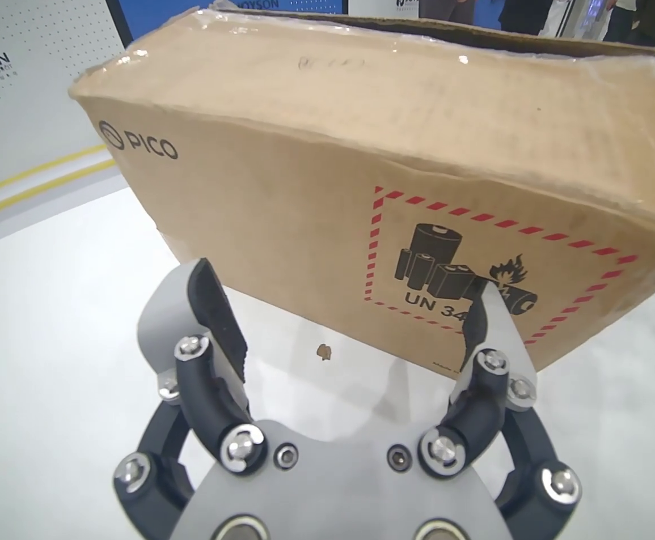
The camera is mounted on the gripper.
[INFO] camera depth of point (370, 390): 19.6 cm
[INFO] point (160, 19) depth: 139.3 cm
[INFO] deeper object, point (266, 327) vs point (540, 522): point (266, 327)
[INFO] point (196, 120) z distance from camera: 11.7 cm
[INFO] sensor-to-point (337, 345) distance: 21.6 cm
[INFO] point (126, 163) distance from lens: 16.5 cm
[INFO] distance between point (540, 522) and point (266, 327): 20.3 cm
